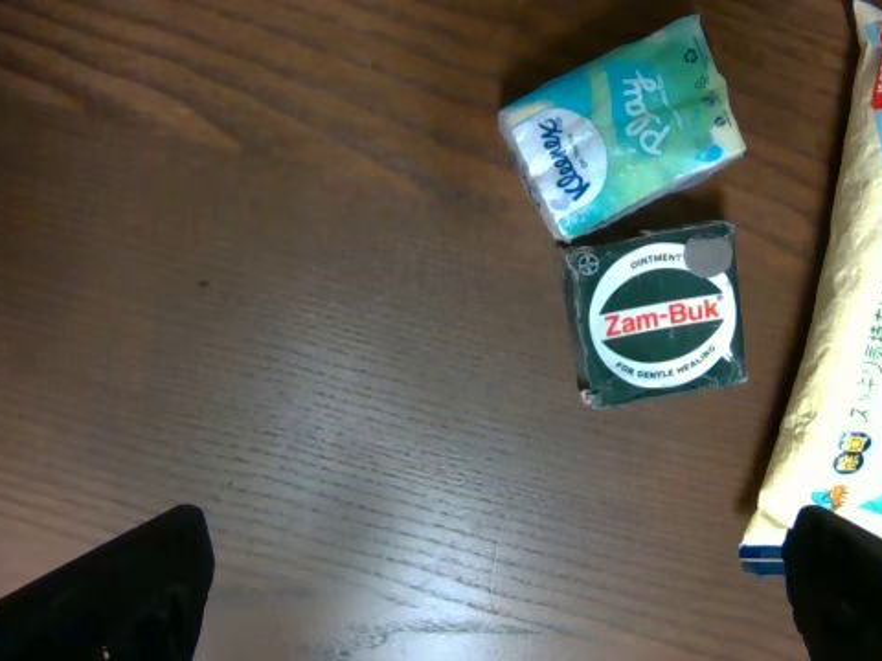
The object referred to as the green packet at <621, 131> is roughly 7.6 cm long.
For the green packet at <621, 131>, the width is 5.1 cm.
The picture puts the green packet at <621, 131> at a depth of 20.3 cm.
